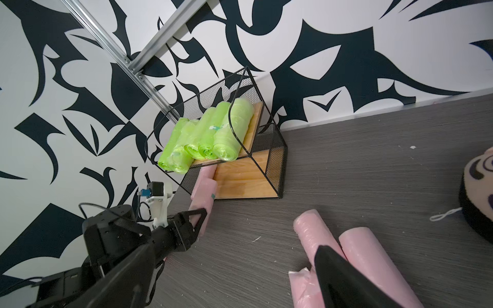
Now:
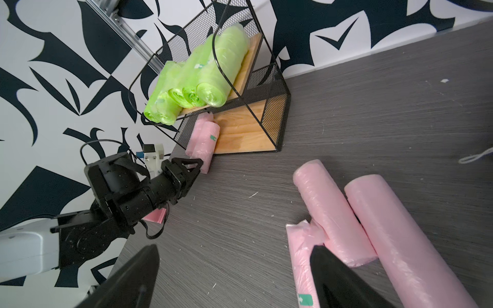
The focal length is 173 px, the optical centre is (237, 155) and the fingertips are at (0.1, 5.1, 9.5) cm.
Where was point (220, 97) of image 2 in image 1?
[233, 154]
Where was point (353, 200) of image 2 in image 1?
[347, 249]
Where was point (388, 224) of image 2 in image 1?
[378, 274]
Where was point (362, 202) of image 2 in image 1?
[354, 252]
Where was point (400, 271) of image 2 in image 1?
out of view
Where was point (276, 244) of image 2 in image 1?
[279, 291]
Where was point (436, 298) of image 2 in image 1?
out of view
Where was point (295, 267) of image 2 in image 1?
out of view
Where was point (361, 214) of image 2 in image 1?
[355, 264]
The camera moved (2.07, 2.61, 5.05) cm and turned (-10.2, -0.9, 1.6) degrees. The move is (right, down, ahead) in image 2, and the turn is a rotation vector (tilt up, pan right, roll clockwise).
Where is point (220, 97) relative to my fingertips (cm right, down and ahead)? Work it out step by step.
Match in image 1: (233, 154)
Lens distortion: small, but non-square pixels can throw off triangulation
Depth by eye ~ 27.1 cm
Right of the camera ~ -2.6 cm
Down from the camera ~ -8.5 cm
Offset = (right, down, depth) - fingertips = (-2.6, -8.5, 27.1) - (0.1, 5.1, 9.5) = (-2.7, -13.6, 17.6) cm
Between the fingers? no
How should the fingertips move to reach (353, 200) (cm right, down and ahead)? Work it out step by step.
Match in image 1: (347, 249)
Lens distortion: small, but non-square pixels can throw off triangulation
Depth by eye ~ 22.7 cm
Right of the camera ~ 15.4 cm
Down from the camera ~ 5.5 cm
Offset = (right, down, depth) - fingertips = (15.4, 5.5, 22.7) - (0.1, 5.1, 9.5) = (15.3, 0.4, 13.2) cm
Between the fingers? no
